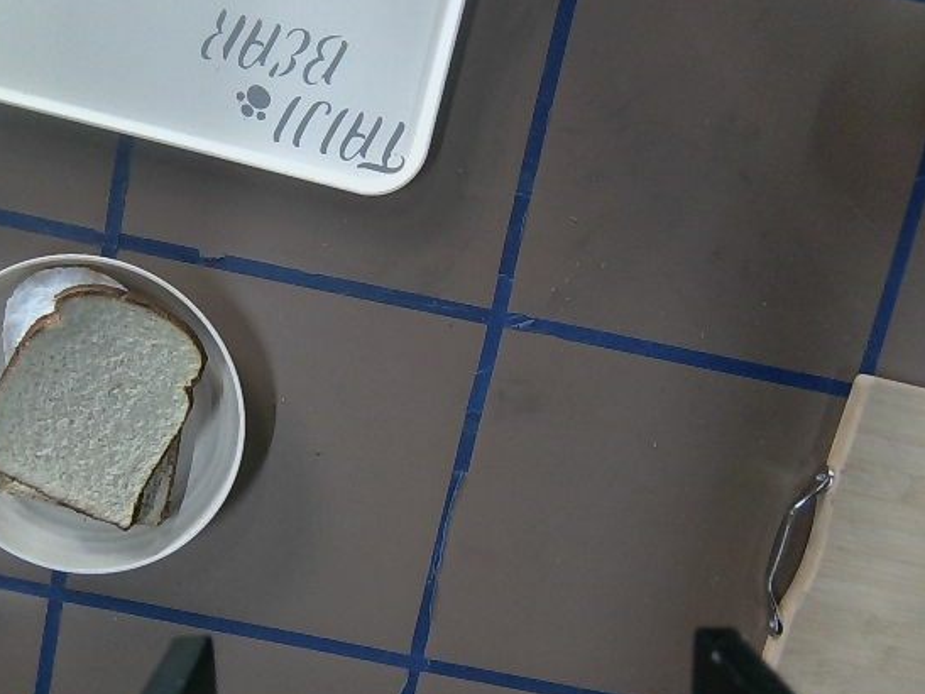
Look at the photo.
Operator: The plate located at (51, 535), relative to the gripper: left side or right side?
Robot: Left.
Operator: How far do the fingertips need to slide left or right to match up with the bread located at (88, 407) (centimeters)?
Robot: 19.1 cm left.
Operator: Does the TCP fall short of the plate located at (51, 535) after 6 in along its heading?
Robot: Yes.
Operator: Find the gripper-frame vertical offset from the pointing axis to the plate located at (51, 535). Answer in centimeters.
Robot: 8.3 cm down.
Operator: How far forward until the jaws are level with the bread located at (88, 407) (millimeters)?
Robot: About 304 mm.
